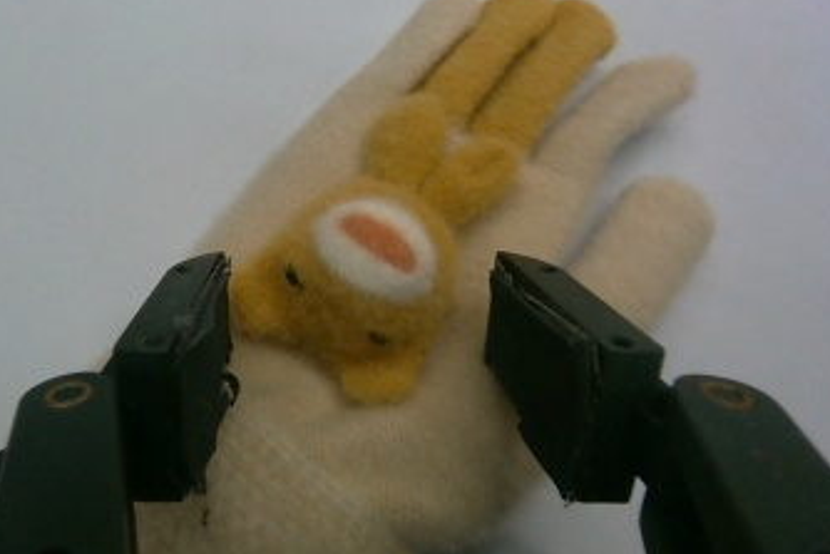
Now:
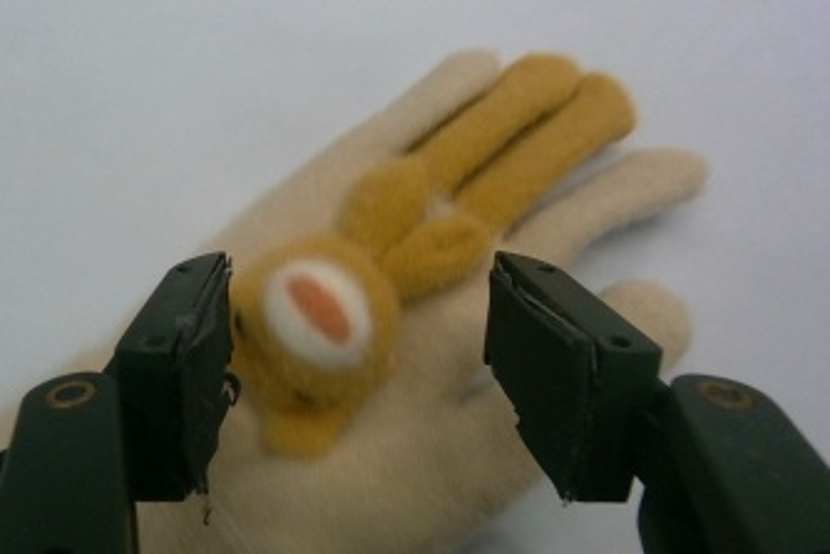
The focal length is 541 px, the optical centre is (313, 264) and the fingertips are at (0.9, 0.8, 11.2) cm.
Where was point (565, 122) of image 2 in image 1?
[555, 44]
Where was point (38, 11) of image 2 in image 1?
out of view
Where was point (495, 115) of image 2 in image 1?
[490, 46]
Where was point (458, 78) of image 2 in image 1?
[443, 18]
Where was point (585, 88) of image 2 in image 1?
[563, 12]
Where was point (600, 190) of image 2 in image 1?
[605, 101]
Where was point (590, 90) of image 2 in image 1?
[568, 13]
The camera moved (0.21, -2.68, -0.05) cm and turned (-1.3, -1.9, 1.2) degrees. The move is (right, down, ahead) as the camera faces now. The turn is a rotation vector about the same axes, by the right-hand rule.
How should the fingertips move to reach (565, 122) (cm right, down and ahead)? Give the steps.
Same point in image 1: (555, 44)
Lens distortion: small
With the camera's turn undone = (555, 44) rotated by (1.3, 1.9, -1.2) degrees = (574, 21)
Parallax in y = 21 - 122 = -101 px
Pixels from centre = 21 - 264 = -243 px
Depth = (focal length · move down - pixels from centre · move ahead) / parallax = (541 · (-2.68) - (-243) · (-0.05)) / (-101) = (-1449.88 - 12.15) / (-101) = -1462.03 / (-101) = 14.5 cm
Right of the camera = (x - centre x) · depth / focal length = (565 - 313) · 14.5 / 541 = 6.8 cm
Down from the camera = (y - centre y) · depth / focal length = (122 - 264) · 14.5 / 541 = -3.8 cm
Offset = (right, down, depth) - fingertips = (6.8, -3.8, 14.5) - (0.9, 0.8, 11.2) = (5.9, -4.6, 3.3) cm
Is that point where the fingertips would close? no
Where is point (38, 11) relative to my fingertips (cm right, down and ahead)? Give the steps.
Same point in image 1: out of view, so can't triangulate
Estimated depth ≈ 18.8 cm
Right of the camera ≈ -9.7 cm
Down from the camera ≈ -8.9 cm
Offset = (right, down, depth) - fingertips = (-9.7, -8.9, 18.8) - (0.9, 0.8, 11.2) = (-10.6, -9.7, 7.6) cm
Is that point where the fingertips would close? no
